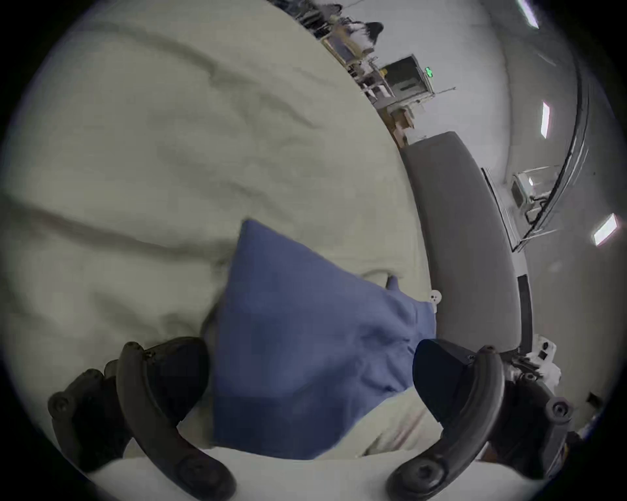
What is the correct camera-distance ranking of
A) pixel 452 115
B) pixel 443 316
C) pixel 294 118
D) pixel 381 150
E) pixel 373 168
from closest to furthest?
1. pixel 294 118
2. pixel 373 168
3. pixel 381 150
4. pixel 443 316
5. pixel 452 115

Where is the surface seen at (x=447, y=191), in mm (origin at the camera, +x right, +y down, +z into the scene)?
(809, -359, 892)

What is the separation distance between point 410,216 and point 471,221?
450 millimetres

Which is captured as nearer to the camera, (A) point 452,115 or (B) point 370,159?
(B) point 370,159

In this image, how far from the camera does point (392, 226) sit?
1.340 feet

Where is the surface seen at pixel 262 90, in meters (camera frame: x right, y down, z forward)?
(-0.056, -0.175, 0.147)

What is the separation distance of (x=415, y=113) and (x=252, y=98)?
7.147m

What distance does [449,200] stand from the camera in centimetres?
87.5

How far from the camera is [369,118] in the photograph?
0.602 m

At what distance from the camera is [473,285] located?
0.683 meters

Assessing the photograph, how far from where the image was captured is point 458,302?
714 mm

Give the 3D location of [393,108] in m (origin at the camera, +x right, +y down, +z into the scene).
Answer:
(2.577, -4.646, 4.483)

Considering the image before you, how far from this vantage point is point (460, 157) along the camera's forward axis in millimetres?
862

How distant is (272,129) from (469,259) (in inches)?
40.39

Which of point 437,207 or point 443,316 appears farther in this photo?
point 437,207

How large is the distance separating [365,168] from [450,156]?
110.8 cm

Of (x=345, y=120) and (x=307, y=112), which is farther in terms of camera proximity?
(x=345, y=120)

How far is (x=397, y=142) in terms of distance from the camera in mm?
4361

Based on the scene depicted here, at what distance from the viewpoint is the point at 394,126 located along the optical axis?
4.100 metres

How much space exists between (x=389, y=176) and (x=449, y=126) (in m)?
7.587

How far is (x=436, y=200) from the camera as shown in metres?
0.935

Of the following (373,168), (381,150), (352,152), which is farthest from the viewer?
(381,150)

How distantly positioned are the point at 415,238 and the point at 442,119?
7228 millimetres
